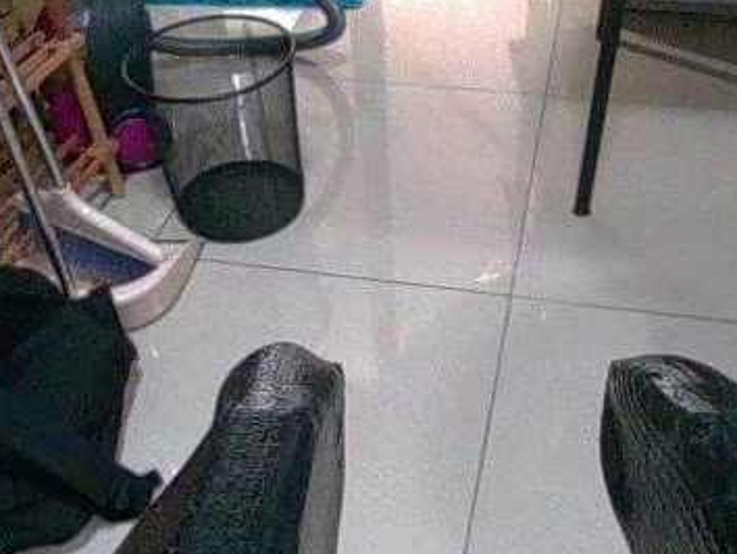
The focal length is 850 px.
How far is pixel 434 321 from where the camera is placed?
111.2 centimetres

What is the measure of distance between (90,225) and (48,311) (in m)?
0.165

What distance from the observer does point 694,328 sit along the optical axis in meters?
1.067

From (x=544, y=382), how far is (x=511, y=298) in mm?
152

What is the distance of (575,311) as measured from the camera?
1106mm

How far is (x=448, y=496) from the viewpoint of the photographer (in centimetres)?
91.5

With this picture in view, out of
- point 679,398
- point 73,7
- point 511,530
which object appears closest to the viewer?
point 679,398

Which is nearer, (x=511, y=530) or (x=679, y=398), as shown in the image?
(x=679, y=398)

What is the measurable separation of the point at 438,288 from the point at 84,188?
57.2cm

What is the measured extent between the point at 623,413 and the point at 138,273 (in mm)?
1095

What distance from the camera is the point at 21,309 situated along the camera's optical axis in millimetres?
921

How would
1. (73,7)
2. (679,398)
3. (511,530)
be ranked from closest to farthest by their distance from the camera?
(679,398)
(511,530)
(73,7)

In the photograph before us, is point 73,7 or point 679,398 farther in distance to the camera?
point 73,7

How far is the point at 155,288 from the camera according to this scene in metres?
1.099

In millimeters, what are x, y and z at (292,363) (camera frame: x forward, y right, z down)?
(90, -8, 9)

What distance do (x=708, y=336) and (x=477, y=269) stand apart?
1.044ft

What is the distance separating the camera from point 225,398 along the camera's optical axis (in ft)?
0.270

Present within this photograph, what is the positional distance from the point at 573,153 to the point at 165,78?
0.650m

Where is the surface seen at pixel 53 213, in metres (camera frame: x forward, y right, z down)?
(1.082, -0.390, -0.077)

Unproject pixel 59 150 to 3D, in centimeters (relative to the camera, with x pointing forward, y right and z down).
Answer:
(129.6, -45.7, -18.4)

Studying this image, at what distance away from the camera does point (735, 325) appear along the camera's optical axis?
105.9 centimetres

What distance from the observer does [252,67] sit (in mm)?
1291
